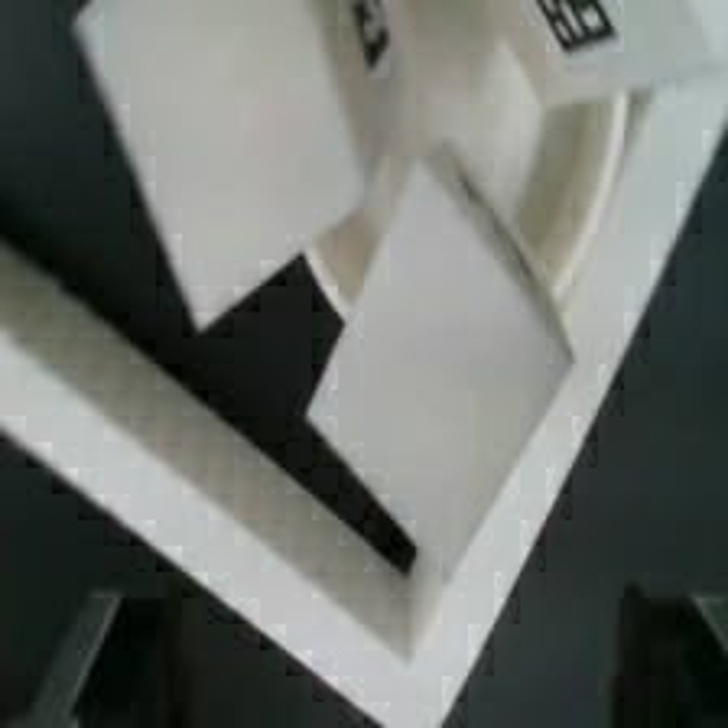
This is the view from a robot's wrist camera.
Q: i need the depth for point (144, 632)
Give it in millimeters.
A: Its depth is about 73 millimeters.
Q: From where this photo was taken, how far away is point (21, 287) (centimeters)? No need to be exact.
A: I'd estimate 18 centimeters.
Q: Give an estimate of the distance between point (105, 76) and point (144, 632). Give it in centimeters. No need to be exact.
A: Around 5 centimeters.
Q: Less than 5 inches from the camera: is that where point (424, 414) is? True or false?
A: True.
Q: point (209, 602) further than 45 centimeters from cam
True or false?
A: False.
